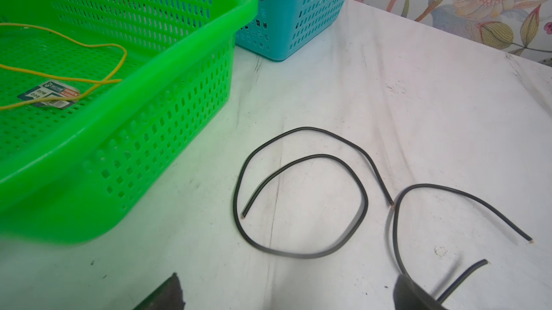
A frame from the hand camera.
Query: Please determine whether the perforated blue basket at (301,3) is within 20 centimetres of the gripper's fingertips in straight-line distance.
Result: nope
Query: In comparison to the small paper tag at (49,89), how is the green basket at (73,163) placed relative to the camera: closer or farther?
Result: closer
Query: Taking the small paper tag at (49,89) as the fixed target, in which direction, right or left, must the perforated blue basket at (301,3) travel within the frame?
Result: left
